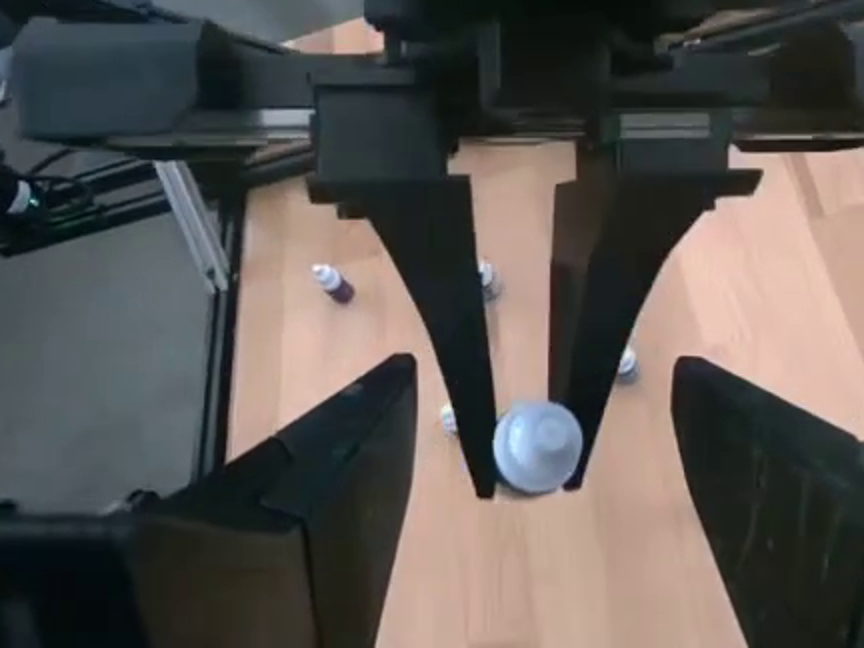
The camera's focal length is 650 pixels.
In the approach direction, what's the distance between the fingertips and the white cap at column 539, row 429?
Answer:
roughly 0.8cm
